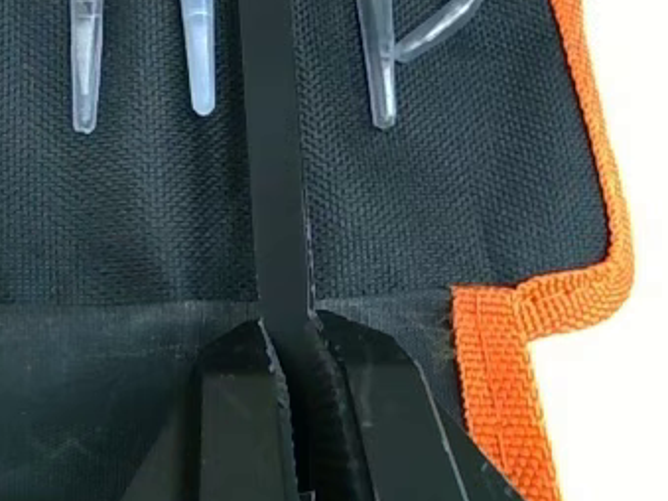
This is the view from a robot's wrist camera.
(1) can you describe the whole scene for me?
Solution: a black fabric piece with orange edging lies on a bright white surface. a few clear, narrow tips poke in at the top, and a long flat black strip runs down the middle to the dark gripper fingers at the bottom.
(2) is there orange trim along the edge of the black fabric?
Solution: yes, there is
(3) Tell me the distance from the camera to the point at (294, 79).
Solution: 120 mm
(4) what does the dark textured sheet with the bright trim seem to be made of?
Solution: woven fabric
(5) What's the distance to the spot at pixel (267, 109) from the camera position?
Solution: 118 mm
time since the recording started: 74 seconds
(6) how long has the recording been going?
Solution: 74 seconds
